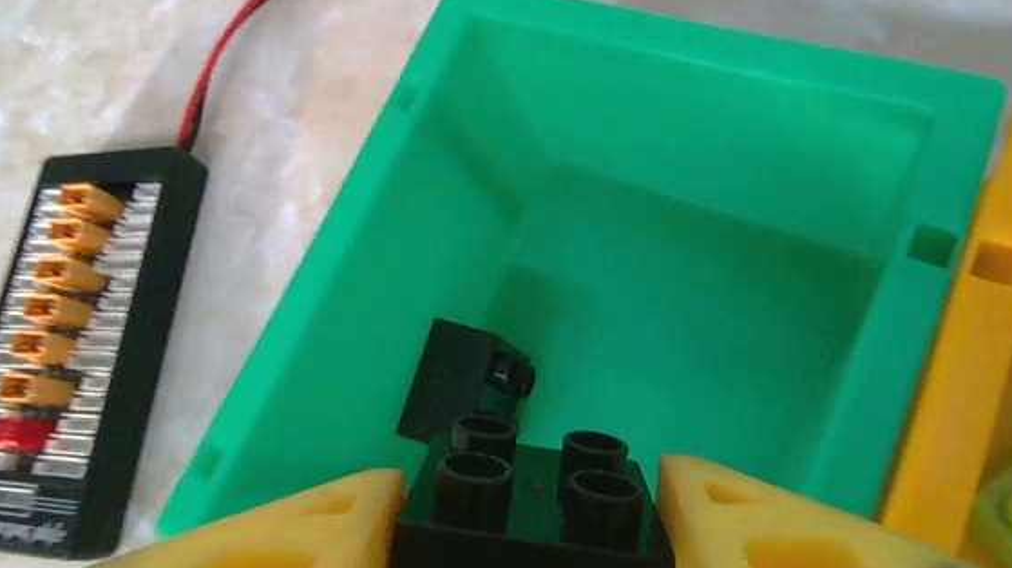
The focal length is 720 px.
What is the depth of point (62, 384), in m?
0.241
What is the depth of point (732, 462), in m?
0.186
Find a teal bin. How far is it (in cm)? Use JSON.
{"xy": [706, 219], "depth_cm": 21.2}
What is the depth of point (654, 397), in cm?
19.8
